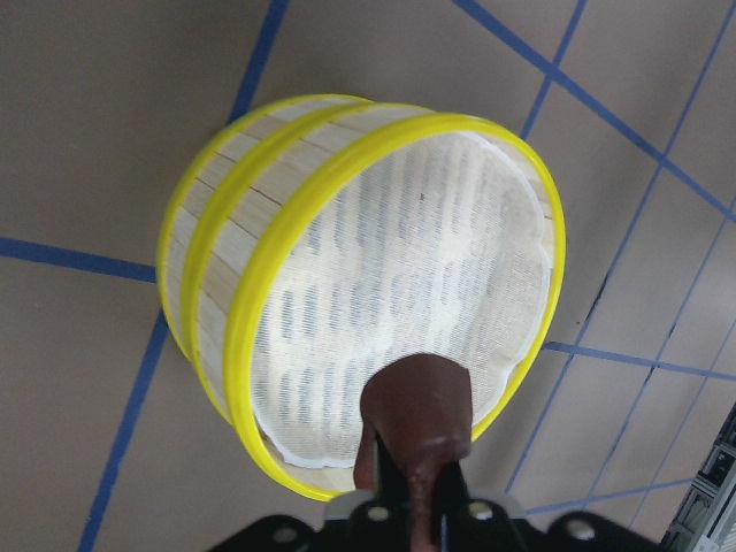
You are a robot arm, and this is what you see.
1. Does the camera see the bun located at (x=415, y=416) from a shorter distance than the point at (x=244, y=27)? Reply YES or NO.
YES
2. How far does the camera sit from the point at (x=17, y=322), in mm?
287 millimetres
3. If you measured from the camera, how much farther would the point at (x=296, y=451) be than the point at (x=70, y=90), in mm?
40 millimetres
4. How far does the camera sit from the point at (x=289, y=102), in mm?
313 millimetres
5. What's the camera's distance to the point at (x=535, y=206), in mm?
324 millimetres
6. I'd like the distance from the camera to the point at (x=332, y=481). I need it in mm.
307 millimetres
